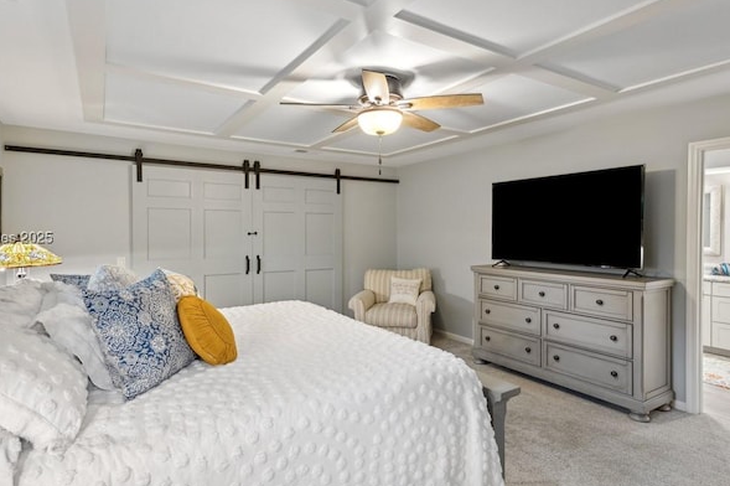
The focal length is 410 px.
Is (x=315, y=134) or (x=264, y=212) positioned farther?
(x=264, y=212)

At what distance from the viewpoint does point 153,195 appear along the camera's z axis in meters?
4.20

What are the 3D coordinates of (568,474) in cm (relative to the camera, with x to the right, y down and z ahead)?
(114, 130, 233)

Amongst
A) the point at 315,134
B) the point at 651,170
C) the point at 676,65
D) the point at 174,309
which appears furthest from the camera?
the point at 315,134

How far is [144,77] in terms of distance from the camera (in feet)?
8.18

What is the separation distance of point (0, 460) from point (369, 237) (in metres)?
4.92

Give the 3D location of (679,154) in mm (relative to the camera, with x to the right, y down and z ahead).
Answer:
(2398, -677, 3180)

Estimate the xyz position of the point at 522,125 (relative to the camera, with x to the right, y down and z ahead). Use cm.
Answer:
(141, -105, 371)

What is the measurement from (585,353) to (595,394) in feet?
1.01

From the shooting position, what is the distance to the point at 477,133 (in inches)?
155

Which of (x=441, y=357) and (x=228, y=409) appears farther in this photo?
(x=441, y=357)

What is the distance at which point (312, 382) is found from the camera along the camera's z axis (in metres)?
1.57

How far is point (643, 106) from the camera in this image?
3.21m

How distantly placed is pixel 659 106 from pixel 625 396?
7.29ft

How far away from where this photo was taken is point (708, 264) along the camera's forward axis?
5.28 metres

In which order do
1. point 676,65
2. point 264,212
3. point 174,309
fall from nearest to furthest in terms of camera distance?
1. point 174,309
2. point 676,65
3. point 264,212

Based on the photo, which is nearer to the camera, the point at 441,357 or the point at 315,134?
the point at 441,357

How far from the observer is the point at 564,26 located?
78.1 inches

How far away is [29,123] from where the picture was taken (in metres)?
3.45

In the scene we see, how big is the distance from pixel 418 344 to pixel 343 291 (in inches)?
138

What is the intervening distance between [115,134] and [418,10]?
3.35 meters

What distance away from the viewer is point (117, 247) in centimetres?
401

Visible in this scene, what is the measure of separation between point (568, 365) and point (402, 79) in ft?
8.65
